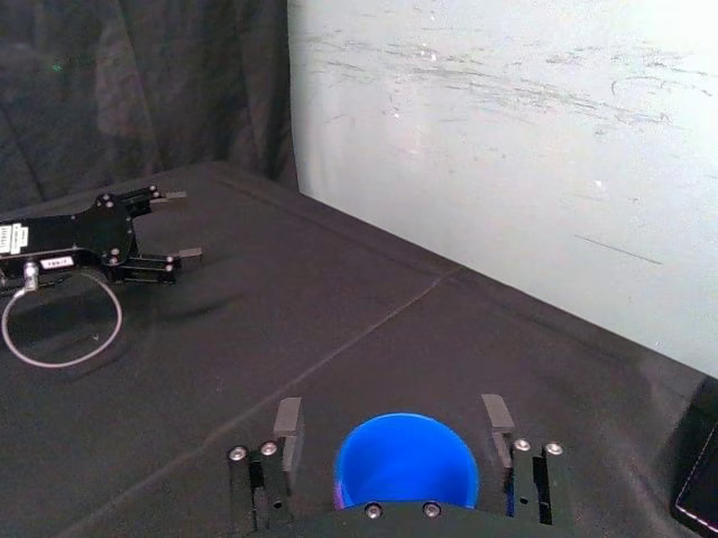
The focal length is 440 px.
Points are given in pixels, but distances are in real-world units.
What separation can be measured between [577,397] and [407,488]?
17.8cm

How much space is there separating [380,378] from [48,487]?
0.25 m

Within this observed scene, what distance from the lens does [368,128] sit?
0.94m

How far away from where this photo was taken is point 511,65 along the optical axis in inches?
26.10

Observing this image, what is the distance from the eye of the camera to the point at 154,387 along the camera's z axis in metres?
0.37

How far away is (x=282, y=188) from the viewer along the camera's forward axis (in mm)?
735

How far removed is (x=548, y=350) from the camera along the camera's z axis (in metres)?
0.40

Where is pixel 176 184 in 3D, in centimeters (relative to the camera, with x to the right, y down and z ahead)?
(-32.2, -15.8, 75.7)

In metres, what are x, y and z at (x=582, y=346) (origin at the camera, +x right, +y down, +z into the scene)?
(0.201, 0.065, 0.403)

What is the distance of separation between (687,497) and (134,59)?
0.88m

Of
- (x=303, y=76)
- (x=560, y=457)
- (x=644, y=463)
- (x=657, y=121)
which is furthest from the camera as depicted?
(x=303, y=76)

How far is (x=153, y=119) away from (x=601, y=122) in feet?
2.36

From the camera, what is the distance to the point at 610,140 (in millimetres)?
597

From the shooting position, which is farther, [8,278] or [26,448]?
[8,278]

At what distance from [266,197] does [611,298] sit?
1.843 feet

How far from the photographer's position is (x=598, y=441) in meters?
0.32

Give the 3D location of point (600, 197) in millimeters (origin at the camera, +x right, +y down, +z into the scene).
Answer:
(343, -113, 635)

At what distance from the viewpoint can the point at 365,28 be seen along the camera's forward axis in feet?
2.79

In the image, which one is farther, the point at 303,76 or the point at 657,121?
the point at 303,76

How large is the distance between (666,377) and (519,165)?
1.420ft

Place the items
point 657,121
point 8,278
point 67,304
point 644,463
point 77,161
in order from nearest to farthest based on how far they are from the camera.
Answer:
point 644,463 < point 8,278 < point 67,304 < point 657,121 < point 77,161

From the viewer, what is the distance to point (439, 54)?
749 mm
